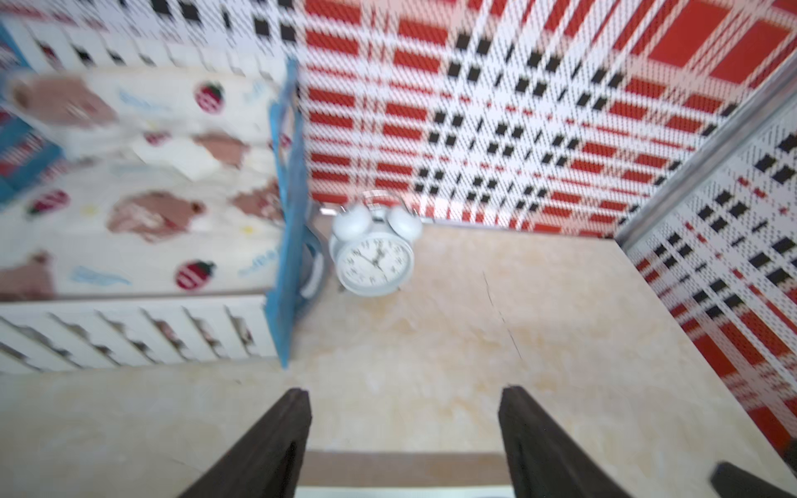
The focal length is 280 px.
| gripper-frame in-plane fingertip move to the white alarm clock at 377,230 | Left: 2.8 centimeters, down: 4.8 centimeters. |
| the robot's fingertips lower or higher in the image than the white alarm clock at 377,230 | Lower. |
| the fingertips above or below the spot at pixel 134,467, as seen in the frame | Above. |
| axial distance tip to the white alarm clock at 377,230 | 24.4 centimeters. |
